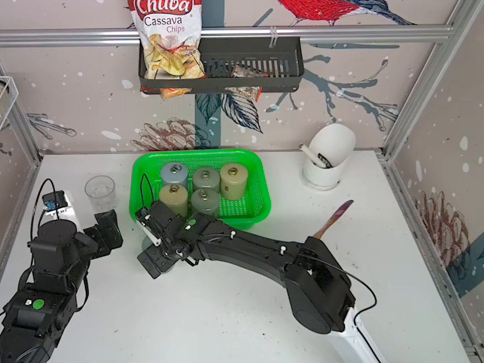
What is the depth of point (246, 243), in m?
0.624
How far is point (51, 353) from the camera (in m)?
0.524
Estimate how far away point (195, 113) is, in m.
1.176
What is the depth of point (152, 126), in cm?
120.9
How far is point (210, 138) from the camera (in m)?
1.244
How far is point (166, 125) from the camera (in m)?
1.209
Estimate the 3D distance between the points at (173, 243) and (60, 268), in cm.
21.6
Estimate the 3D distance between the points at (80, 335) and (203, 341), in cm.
28.3
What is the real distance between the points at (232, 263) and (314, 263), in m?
0.141
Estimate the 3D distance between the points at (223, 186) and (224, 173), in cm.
3.9
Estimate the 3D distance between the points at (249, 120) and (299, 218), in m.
0.360
